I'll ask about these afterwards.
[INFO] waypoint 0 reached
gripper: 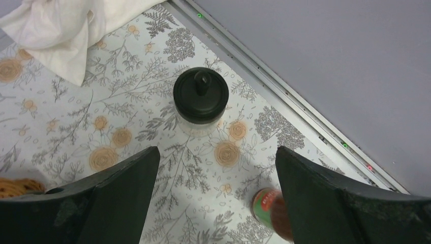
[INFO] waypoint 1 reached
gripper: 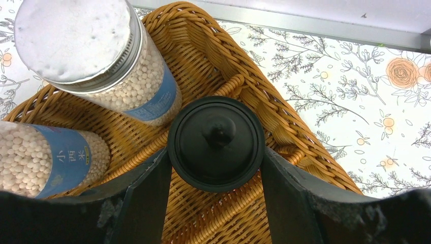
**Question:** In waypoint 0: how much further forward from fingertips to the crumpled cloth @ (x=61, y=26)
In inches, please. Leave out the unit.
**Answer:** 7.8

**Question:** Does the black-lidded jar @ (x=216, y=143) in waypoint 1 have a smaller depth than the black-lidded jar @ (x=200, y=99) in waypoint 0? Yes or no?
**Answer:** yes

